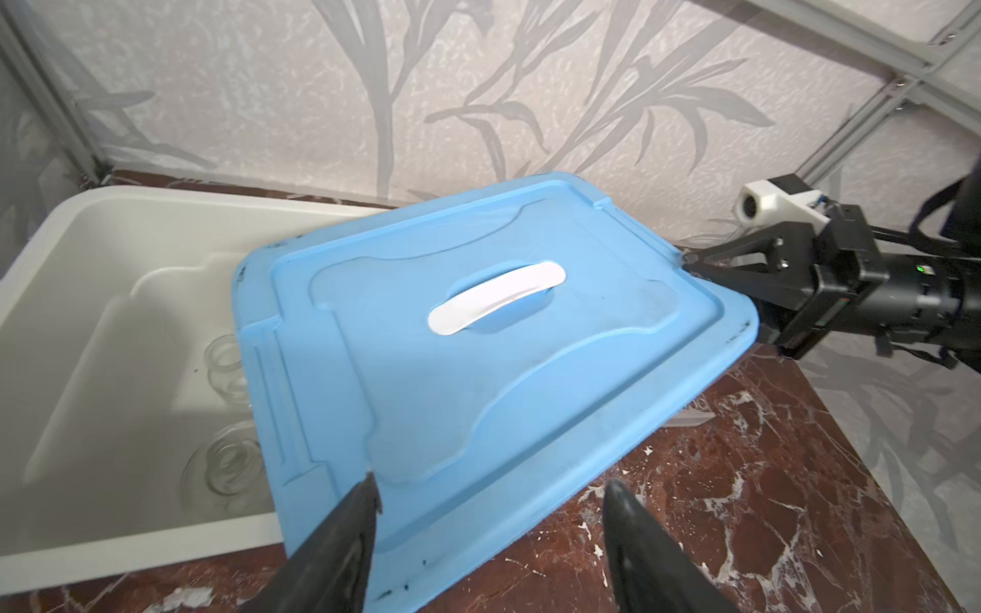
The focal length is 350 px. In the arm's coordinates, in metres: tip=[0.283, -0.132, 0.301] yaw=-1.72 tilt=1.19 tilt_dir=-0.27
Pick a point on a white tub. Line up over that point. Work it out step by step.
White tub: at (106, 552)
Spot straight below the gripper: (434, 549)
Offset right in the image: about -0.140 m
Offset up in the image: about 0.000 m
Image right, in the arm's axes = (cos(yaw), sin(yaw)) = (cos(-1.72), sin(-1.72)) = (-0.149, -0.989)
Image up, in the arm's axes = (-sin(yaw), cos(yaw)) = (0.989, -0.149)
Move = offset right * image right + offset up * image up = -0.140 * (-0.149, -0.989) + 0.000 * (0.989, -0.149) = (0.021, 0.138) m
Target = tip + move = (0.283, -0.132) + (0.021, 0.138) = (0.304, 0.006) m
Distance to move = sqrt(0.021^2 + 0.138^2) = 0.140 m
Lined up before moving (within 0.02 m)? 0.140 >= 0.02, so no
